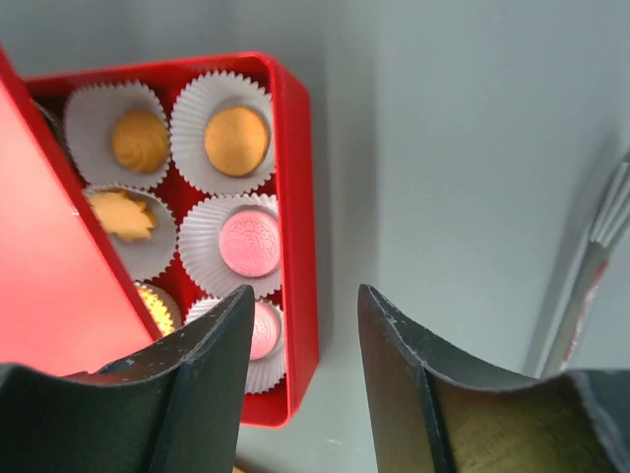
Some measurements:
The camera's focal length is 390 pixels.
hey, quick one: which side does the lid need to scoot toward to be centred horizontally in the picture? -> Right.
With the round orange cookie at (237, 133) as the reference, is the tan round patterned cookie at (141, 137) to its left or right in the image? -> Left.
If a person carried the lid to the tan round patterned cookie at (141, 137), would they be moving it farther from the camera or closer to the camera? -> Farther.
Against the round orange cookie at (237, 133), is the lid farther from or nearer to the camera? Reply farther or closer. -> Closer.
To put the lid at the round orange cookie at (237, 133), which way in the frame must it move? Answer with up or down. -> Up.
